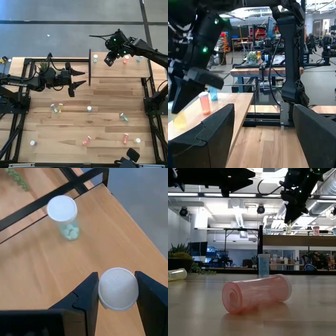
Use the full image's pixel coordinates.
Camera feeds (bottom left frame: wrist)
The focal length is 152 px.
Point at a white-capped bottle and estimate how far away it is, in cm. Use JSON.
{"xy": [118, 288], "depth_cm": 9.3}
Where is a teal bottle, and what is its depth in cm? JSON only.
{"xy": [63, 218], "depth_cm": 13.2}
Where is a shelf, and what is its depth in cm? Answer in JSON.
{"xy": [90, 252], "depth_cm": 19.0}
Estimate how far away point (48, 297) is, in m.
0.17
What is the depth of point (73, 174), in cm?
37.1
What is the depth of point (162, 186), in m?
1.40
